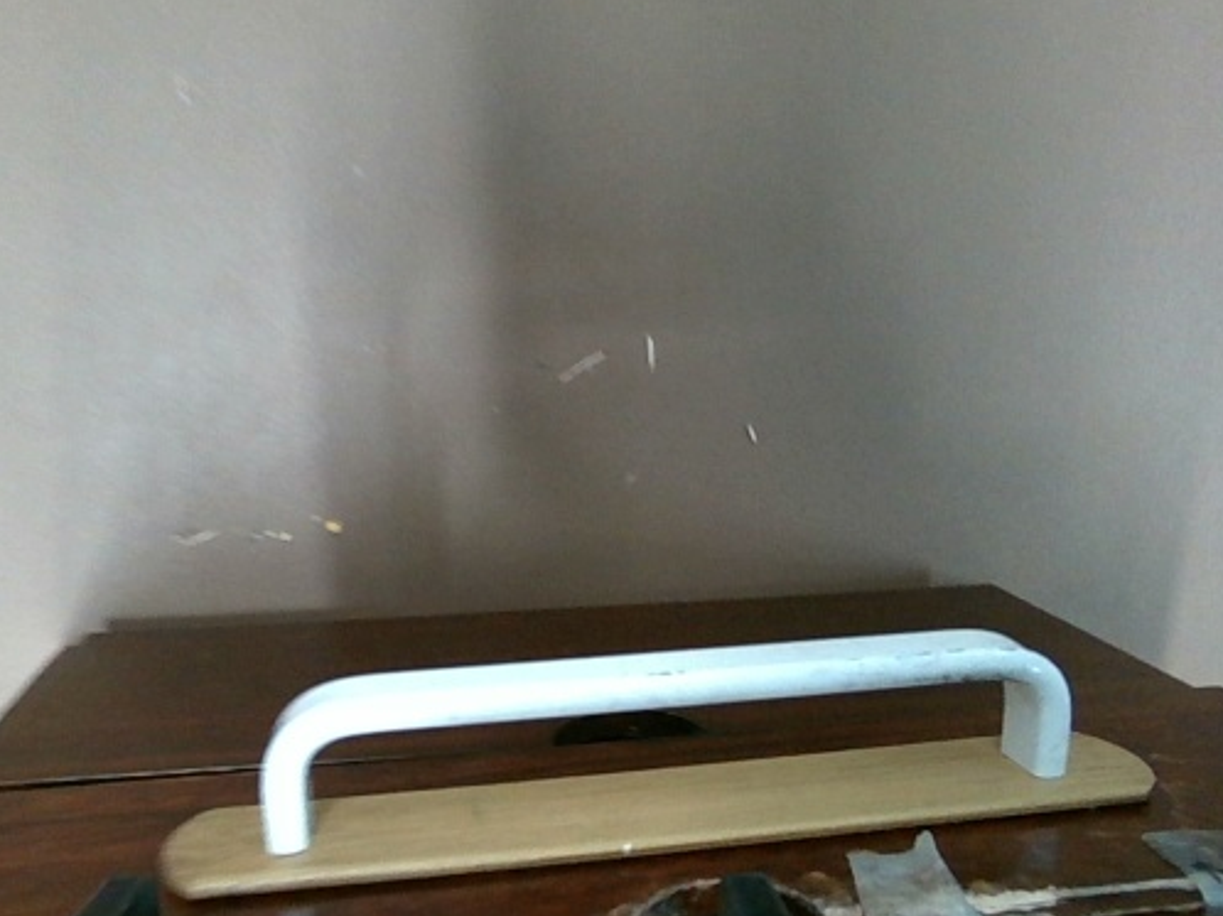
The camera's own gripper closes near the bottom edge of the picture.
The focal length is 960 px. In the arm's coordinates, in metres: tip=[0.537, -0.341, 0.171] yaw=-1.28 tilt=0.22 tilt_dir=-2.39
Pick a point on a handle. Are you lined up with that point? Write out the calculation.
Handle: at (467, 696)
Going straight down, the gripper lands at: (434, 834)
Offset right in the picture ≈ 0.008 m
Offset up in the picture ≈ 0.026 m
Picture right, in the arm's axes = (cos(yaw), sin(yaw)) = (cos(-1.28), sin(-1.28)) = (0.287, -0.958)
Picture up, in the arm's axes = (-sin(yaw), cos(yaw)) = (0.958, 0.287)
Move = offset right × picture right + offset up × picture up = 0.008 × (0.287, -0.958) + 0.026 × (0.958, 0.287) = (0.027, 0.000) m
Goal = tip + move = (0.537, -0.341) + (0.027, 0.000) = (0.564, -0.341) m
Distance to move = √(0.027² + 0.000²) = 0.027 m
Lined up (within 0.02 m)? 0.027 ≥ 0.02, so no
